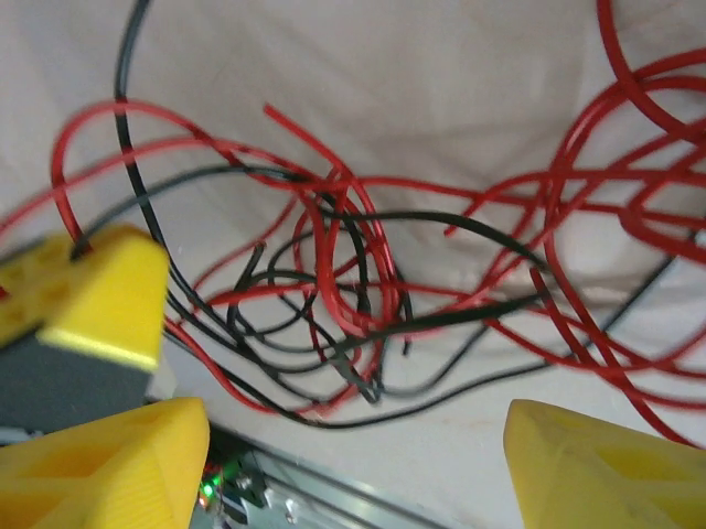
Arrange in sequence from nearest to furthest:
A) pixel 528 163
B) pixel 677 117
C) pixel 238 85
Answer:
pixel 677 117
pixel 528 163
pixel 238 85

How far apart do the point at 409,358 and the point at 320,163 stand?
0.098 meters

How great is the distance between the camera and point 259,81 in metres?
0.190

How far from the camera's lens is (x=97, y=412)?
0.438 feet

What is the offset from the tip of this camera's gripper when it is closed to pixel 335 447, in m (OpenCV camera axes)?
(-0.011, 0.084, 0.183)

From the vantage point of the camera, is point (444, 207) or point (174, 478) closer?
point (174, 478)

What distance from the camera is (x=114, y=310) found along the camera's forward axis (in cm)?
12.5

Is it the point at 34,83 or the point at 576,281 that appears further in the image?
the point at 34,83

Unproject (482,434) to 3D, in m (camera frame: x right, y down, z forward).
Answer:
(0.059, 0.077, 0.195)

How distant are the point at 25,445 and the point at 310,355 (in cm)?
18.7

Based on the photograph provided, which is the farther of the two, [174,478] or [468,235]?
[468,235]

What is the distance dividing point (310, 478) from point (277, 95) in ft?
0.871

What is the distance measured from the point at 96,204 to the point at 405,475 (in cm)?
31.1

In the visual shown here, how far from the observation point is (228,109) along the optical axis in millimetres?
210

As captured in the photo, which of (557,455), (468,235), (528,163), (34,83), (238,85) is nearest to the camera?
(557,455)

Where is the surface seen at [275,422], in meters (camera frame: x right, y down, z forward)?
(-0.055, 0.115, 0.315)

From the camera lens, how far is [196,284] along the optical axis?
0.289 m

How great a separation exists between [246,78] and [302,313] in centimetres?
11.7

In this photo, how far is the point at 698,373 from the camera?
12.4cm

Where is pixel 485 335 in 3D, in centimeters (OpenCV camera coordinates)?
(5.4, 2.8, 17.2)

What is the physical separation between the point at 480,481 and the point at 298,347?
11.9 centimetres

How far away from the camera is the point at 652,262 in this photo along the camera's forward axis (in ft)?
0.413

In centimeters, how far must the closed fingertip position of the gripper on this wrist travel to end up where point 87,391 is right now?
8.6

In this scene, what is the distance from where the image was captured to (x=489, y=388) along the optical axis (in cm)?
18.2

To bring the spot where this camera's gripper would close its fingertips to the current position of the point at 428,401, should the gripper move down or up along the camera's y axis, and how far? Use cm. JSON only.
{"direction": "down", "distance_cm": 3.2}

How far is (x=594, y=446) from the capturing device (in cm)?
7.0

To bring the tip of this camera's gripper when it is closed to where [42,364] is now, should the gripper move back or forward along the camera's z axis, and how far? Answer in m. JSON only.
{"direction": "forward", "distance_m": 0.022}
